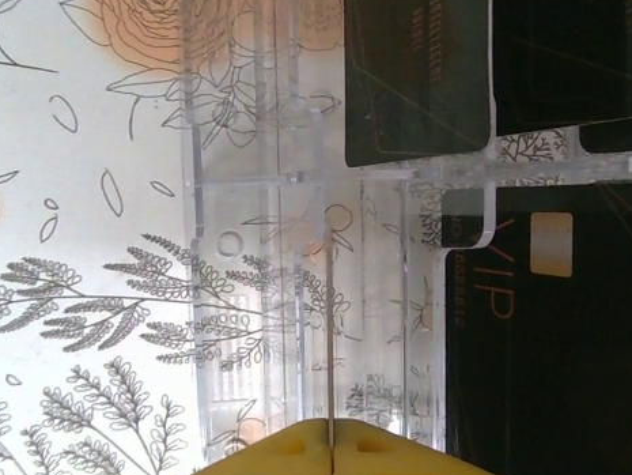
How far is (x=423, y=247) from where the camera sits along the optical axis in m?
0.162

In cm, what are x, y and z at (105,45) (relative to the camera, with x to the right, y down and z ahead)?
(-5.7, -5.2, 14.5)

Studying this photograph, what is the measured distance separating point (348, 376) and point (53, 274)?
9.0 cm

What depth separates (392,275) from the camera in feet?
0.528

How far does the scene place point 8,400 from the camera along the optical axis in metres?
0.148

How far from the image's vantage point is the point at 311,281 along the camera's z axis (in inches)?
6.20

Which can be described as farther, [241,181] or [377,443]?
[241,181]

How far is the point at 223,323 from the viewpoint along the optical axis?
0.155 metres

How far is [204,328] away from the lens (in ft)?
0.507

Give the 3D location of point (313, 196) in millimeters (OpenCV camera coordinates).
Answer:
(-1, -12, 156)

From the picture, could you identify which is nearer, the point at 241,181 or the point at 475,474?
the point at 475,474

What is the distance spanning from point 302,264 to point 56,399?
3.13 inches

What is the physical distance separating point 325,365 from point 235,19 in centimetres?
10.3

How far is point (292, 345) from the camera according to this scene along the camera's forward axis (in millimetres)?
158

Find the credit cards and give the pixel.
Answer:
(415, 41)

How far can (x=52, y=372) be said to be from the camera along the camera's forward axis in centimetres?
14.9

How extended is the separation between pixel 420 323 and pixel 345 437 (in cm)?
8.6
